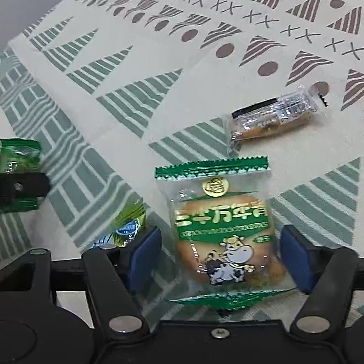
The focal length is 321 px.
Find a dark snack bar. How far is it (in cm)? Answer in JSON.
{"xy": [273, 117], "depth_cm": 19.1}
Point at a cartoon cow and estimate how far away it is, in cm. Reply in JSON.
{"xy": [238, 256], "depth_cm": 12.5}
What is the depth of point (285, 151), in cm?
19.0
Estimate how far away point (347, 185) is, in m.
0.17
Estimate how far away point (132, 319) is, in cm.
5.7
